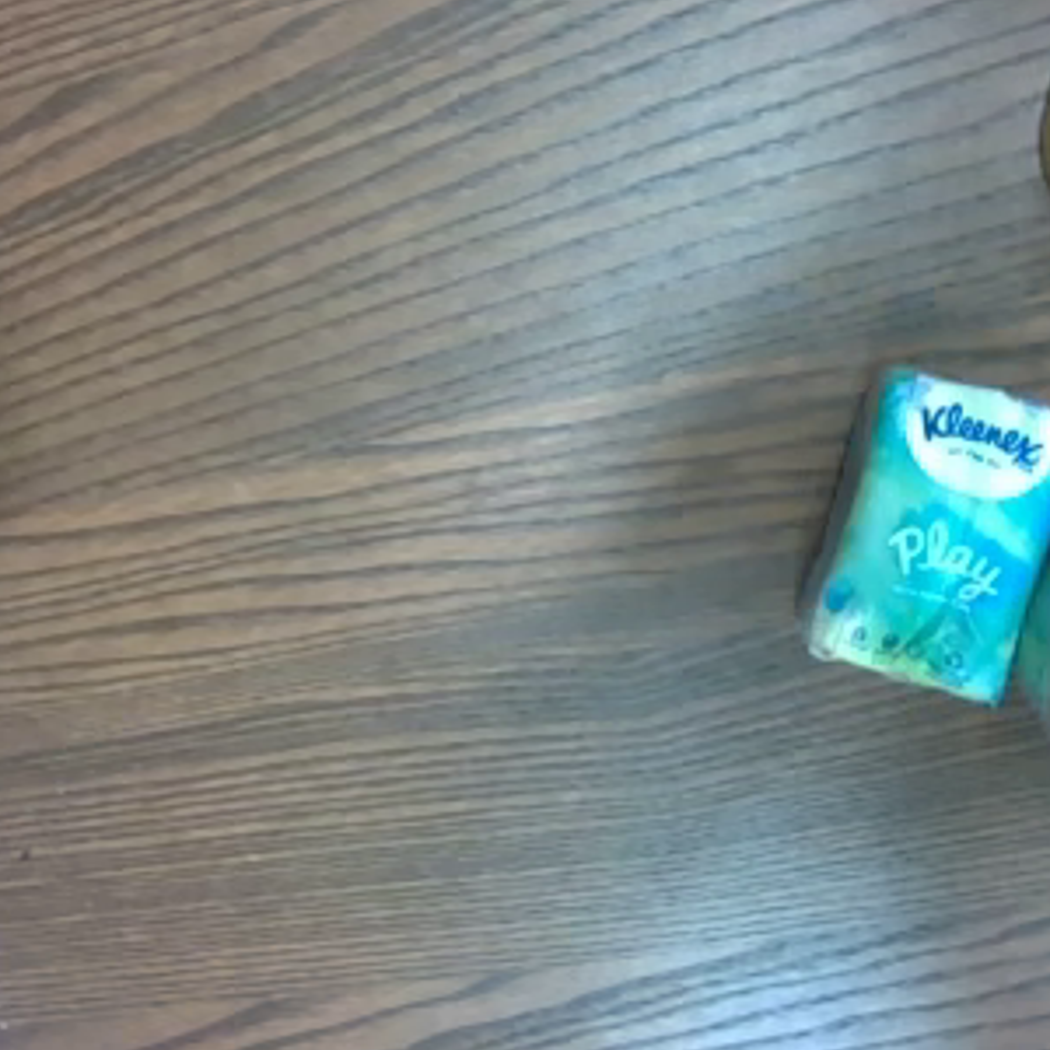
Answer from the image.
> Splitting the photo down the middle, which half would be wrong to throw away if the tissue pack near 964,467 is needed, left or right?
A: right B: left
A: right
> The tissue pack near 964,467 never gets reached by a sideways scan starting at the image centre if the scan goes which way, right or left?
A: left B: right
A: left
